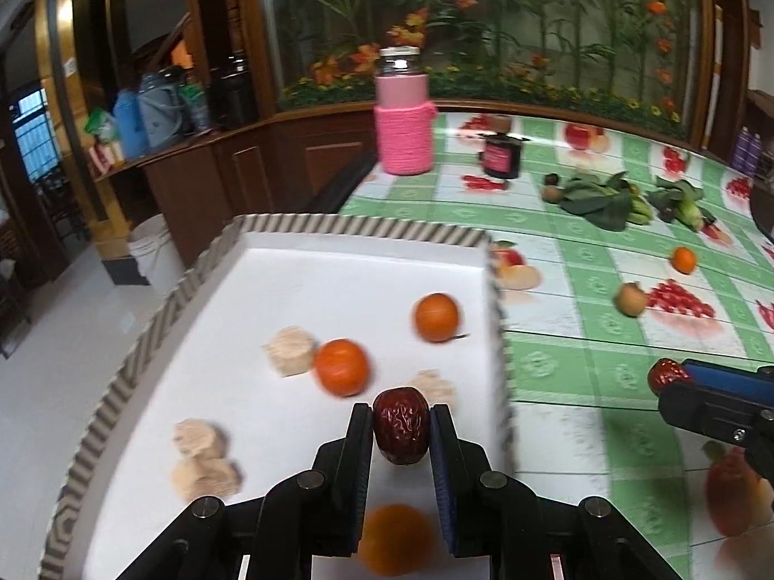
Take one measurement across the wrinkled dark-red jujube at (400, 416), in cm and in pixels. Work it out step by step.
Physical size ≈ 2.7 cm
Opposite edges: (399, 387), (404, 465)
Size in the image = √((404 - 399)² + (465 - 387)²) = 78 px
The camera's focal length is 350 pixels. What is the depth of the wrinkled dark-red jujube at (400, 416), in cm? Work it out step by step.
Distance = focal length · physical size / size in the image = 350 · 2.7 / 78 = 12.1 cm
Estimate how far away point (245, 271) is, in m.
0.276
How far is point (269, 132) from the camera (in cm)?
114.2
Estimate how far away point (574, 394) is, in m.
0.196
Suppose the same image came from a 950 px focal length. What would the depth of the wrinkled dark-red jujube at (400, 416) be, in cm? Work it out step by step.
Distance = focal length · physical size / size in the image = 950 · 2.7 / 78 = 32.9 cm
